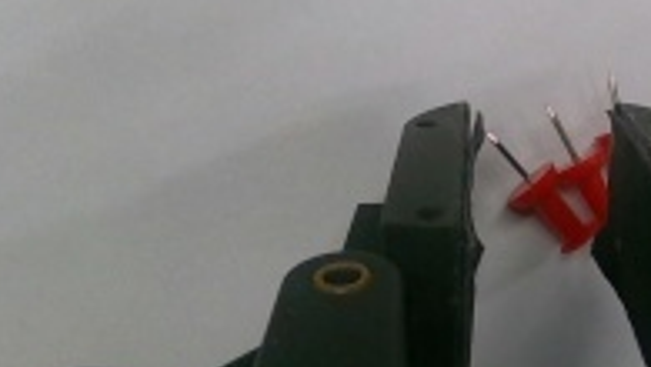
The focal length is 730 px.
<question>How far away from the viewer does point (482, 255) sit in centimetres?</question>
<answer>about 11.1cm</answer>
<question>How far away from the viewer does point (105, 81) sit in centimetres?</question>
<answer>about 11.3cm</answer>
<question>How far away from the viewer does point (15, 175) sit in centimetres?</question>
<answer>about 11.0cm</answer>
